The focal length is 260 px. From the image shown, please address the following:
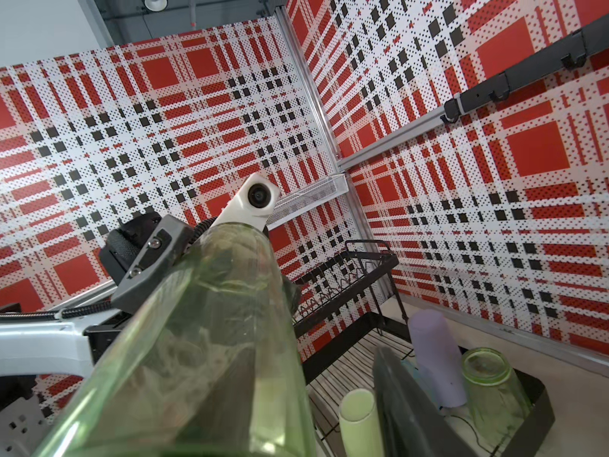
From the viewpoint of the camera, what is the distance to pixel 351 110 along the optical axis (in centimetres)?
72.0

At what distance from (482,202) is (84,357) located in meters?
0.67

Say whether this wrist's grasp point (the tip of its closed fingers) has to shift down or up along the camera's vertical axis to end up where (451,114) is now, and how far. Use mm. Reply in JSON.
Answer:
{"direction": "up", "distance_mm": 235}

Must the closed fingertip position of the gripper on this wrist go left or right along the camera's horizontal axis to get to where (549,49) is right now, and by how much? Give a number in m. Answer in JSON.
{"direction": "right", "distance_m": 0.297}

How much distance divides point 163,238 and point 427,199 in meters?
0.61

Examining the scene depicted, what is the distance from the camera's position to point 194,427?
0.06 metres

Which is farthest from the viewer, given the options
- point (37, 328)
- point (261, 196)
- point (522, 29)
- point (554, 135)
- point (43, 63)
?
point (43, 63)

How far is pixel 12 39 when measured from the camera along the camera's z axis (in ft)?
2.12

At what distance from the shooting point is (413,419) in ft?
0.20

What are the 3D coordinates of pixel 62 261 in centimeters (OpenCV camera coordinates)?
(-60.6, 7.5, 66.1)

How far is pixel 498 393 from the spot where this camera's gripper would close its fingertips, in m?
0.39

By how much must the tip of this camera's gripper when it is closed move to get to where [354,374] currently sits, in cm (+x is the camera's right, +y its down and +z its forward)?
(12.0, 27.9, 52.4)

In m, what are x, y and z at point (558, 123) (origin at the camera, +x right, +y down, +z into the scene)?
(0.369, -0.141, 0.356)

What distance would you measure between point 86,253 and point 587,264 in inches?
41.79

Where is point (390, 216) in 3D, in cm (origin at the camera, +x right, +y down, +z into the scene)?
(26.5, -3.6, 77.3)

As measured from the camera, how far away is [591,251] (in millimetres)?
393

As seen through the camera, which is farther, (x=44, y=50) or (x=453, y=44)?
(x=44, y=50)

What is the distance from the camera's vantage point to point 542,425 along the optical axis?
33.6cm

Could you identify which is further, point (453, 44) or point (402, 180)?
point (402, 180)

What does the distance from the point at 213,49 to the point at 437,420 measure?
0.96 m

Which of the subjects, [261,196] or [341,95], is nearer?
[261,196]

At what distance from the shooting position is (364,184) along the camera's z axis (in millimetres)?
815

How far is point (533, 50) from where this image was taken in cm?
34.1

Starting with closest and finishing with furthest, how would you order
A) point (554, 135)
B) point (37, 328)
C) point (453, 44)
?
point (37, 328)
point (554, 135)
point (453, 44)

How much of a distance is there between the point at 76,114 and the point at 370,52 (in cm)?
75.5

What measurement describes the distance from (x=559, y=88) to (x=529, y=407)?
416 millimetres

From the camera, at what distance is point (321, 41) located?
0.71 m
